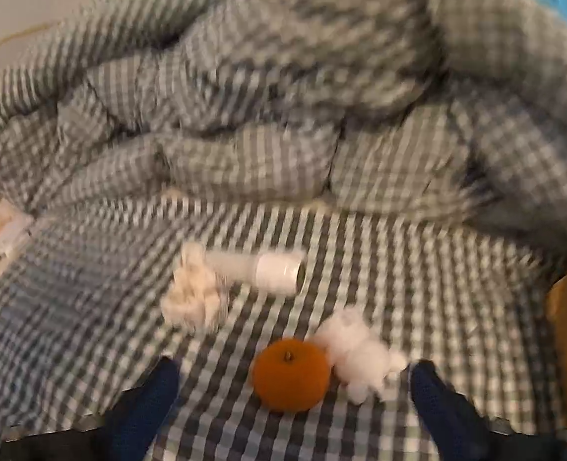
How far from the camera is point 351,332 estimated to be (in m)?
0.211

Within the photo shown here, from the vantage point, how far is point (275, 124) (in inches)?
15.26

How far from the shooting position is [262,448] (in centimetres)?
16.9

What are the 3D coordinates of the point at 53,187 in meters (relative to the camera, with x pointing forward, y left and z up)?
(0.429, 0.405, 0.092)

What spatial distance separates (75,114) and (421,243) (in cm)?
55.3

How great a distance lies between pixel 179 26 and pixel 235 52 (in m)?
0.192

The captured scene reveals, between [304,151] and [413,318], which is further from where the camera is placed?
[304,151]

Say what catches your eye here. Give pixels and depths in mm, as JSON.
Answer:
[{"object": "white bottle", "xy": [261, 270], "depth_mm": 274}, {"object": "small white wad", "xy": [360, 354], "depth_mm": 204}]

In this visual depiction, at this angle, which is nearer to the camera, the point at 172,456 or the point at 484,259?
the point at 172,456

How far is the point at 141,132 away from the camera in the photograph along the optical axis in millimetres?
457

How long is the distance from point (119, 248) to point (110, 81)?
27.1cm

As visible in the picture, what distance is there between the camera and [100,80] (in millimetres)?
381

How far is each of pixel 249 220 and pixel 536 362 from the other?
1.183 feet

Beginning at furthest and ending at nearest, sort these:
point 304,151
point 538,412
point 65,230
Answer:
point 65,230 > point 304,151 > point 538,412

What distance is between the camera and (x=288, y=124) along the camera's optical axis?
37.6 centimetres

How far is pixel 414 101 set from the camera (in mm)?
321

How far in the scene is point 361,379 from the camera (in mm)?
195

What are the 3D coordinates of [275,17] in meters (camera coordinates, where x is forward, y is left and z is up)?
(0.279, 0.011, 0.237)
